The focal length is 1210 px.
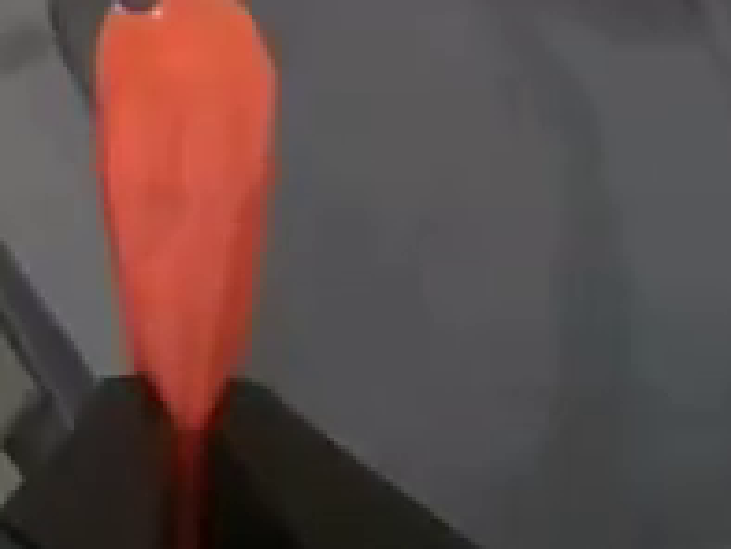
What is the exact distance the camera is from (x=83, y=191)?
0.28 meters

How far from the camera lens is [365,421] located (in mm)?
282

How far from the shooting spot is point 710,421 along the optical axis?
0.866ft

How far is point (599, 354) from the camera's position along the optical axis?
0.26 m

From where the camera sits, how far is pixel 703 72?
239mm

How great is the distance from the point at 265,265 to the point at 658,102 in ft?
0.29

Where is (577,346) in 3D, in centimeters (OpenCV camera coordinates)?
(4.1, 1.4, 26.4)

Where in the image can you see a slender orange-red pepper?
(183, 191)

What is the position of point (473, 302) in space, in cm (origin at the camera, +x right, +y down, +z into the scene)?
(2.0, 0.6, 26.5)

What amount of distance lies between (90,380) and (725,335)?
0.468 ft

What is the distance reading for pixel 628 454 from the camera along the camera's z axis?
0.27 metres

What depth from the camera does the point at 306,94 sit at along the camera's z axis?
0.26 meters

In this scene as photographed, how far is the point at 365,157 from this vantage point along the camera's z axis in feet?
0.85

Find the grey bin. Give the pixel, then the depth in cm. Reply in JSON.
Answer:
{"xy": [517, 176], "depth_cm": 25.3}

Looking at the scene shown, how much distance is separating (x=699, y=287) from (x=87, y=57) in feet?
0.44
